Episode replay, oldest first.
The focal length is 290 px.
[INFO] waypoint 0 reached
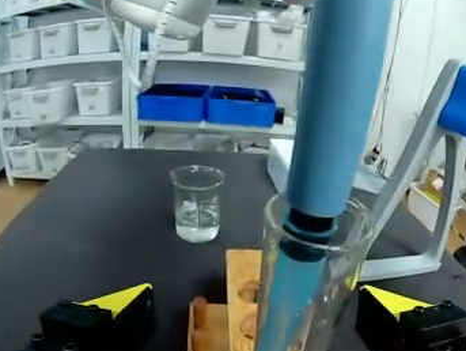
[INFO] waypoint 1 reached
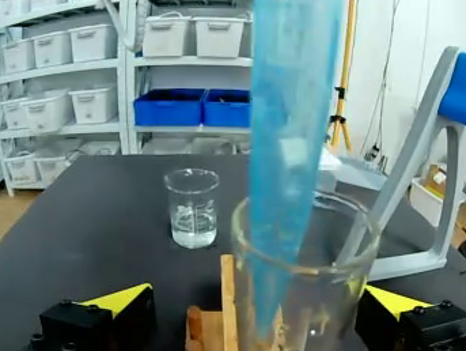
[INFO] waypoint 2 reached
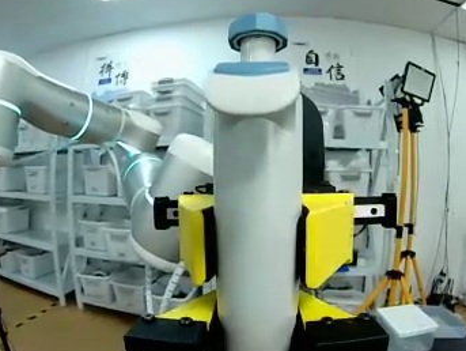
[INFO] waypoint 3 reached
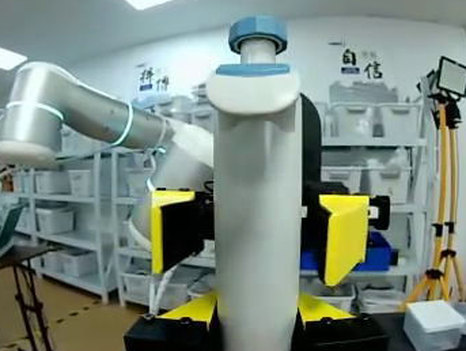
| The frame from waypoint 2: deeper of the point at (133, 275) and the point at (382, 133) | the point at (133, 275) |
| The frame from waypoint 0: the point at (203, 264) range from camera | 33 centimeters |
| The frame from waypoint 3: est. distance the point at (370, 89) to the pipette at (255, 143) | 246 centimeters |
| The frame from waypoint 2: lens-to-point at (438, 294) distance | 196 centimeters |
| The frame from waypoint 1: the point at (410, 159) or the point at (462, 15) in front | the point at (410, 159) |
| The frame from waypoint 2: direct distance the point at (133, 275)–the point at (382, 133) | 208 centimeters |
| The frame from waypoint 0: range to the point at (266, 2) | 164 centimeters |
